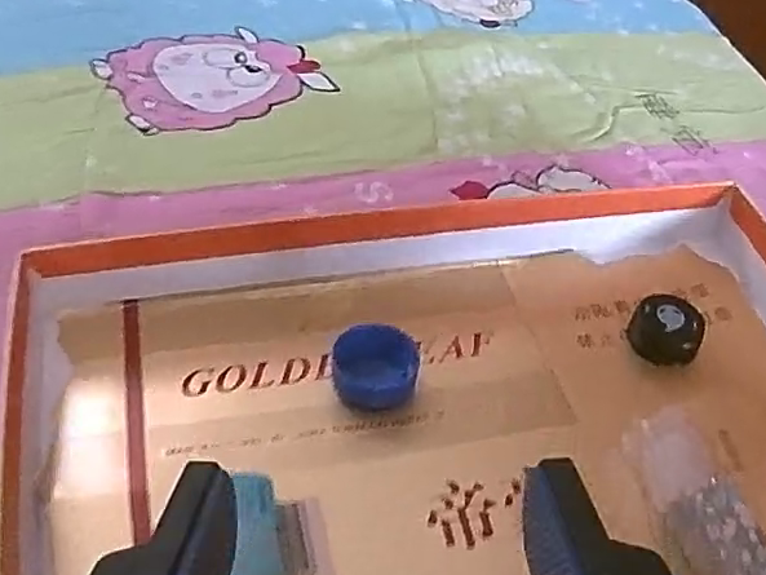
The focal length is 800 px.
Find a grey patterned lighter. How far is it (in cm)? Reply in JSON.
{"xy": [724, 517], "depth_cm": 22.4}
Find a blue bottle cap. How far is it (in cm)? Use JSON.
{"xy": [377, 368], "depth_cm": 27.1}
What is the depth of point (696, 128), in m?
0.43
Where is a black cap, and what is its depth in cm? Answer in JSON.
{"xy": [668, 330], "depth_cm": 28.9}
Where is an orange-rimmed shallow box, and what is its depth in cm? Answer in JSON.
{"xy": [609, 450], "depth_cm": 26.1}
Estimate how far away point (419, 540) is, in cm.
23.4
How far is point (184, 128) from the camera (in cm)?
38.3
